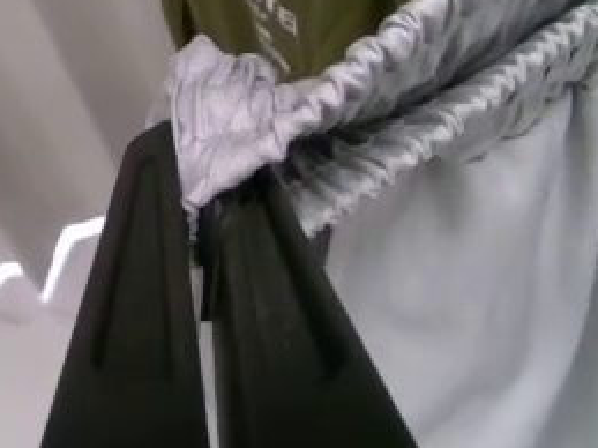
Is the point at (31, 232) farther from the camera than the point at (3, 5), or is it the other way around?
point at (31, 232)
What's the spatial distance between the point at (31, 232) and the point at (79, 109) in centimetres? A rough figure will do.
26
I need to know if the point at (21, 218) is closer than 60 centimetres to the camera.
nope
How far back from the lens is the point at (79, 109) in centimetres? A rough figure will do.
123
distance camera the point at (1, 269)
In centimetres, please. A rough figure will do.
134
Guess how far the point at (75, 227) is from the lens. In centimetres, please. A rough figure will do.
139
What is the direct line distance between the point at (75, 227) and the point at (1, 269) in centimetres? A rough figure will do.
16
Estimate the camera's range to the point at (15, 208). In centimetres, please. A rough figure will do.
127
